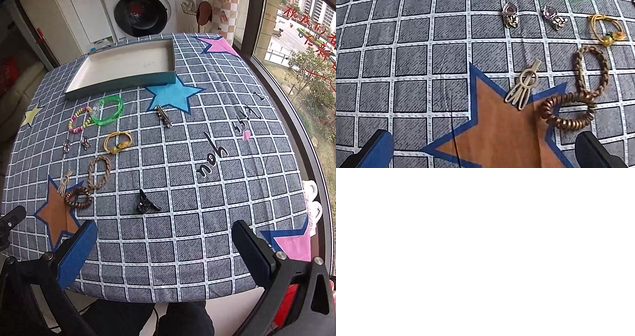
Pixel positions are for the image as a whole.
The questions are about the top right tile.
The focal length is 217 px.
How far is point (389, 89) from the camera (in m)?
0.216
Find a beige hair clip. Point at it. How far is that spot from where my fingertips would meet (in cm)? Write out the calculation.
Where the fingertips would meet: pixel (482, 125), depth ≈ 13.1 cm
Beige hair clip: pixel (524, 85), depth ≈ 21.6 cm
Ahead = object depth − fingertip depth = 21.6 − 13.1 = 8.5 cm
Right of the fingertips ≈ 4.2 cm
Down from the fingertips ≈ -1.8 cm
Distance = √(ahead² + right² + down²) = √(8.5² + 4.2² + (-1.8)²) = 9.7 cm
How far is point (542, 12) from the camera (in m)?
0.252
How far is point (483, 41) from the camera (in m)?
0.233
